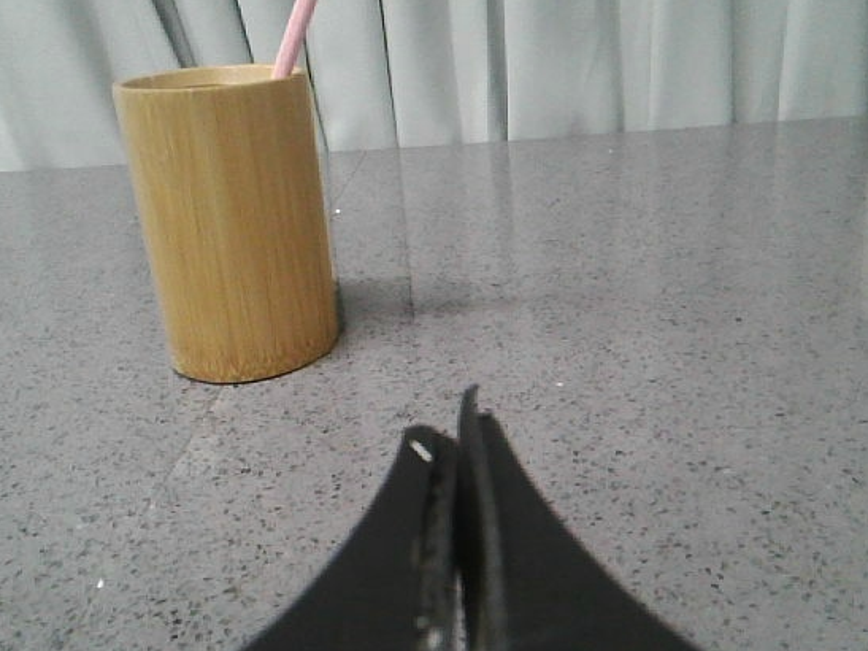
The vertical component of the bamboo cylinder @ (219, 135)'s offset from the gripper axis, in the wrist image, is 1.0 cm up.
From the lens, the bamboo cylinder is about 31.2 cm away.
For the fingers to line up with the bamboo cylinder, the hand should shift 9.2 cm left.
